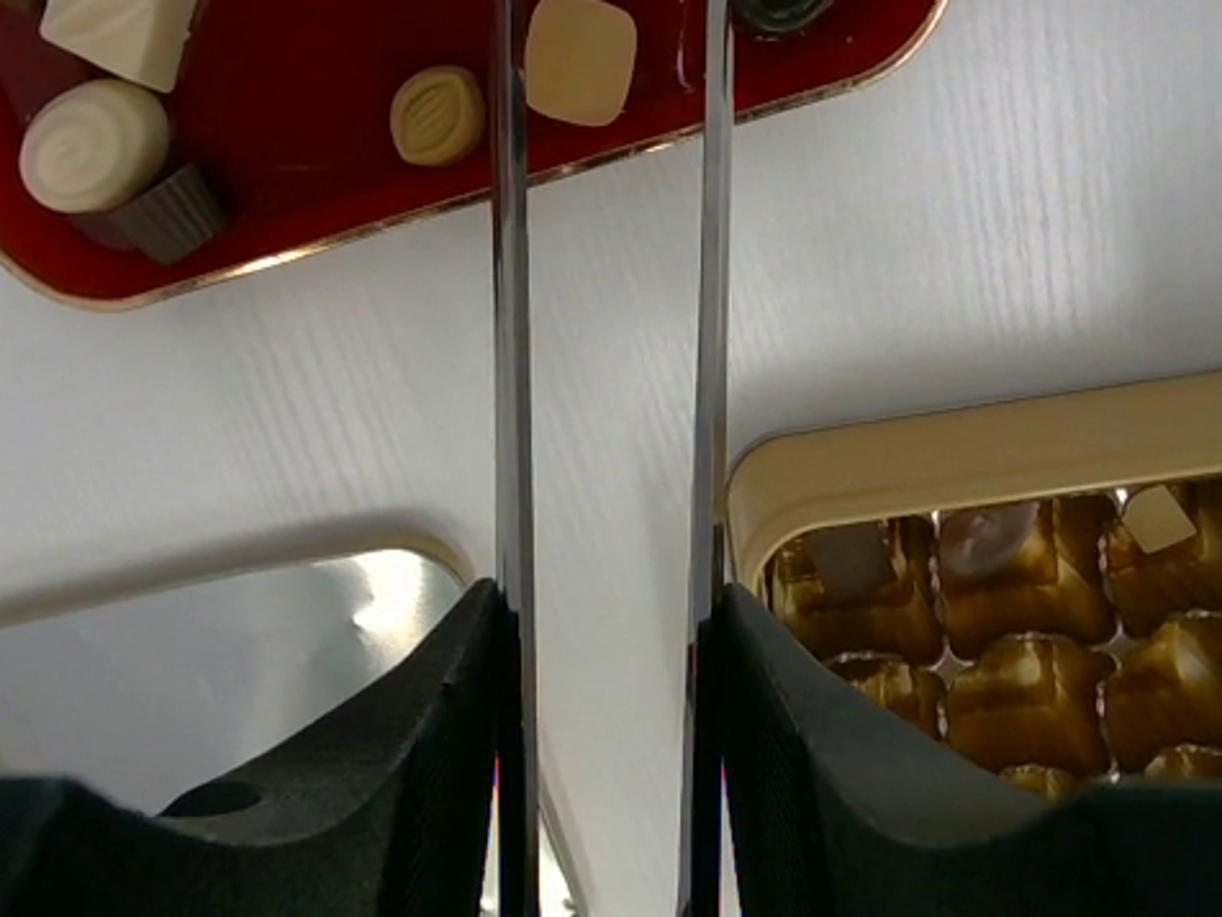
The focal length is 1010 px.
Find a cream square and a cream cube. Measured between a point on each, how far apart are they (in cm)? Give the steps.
Cream square: pixel (578, 57), depth: about 23.2 cm
Cream cube: pixel (124, 14), depth: about 22.5 cm
Difference across the image: about 10.2 cm
Depth difference = 23.2 - 22.5 = 0.7 cm
Straight-line distance = sqrt(difference across the image^2 + depth difference^2) = sqrt(10.2^2 + 0.7^2) = 10.2 cm
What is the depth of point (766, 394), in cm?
28.0
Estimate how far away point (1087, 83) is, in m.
0.25
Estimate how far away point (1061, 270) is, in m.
0.27
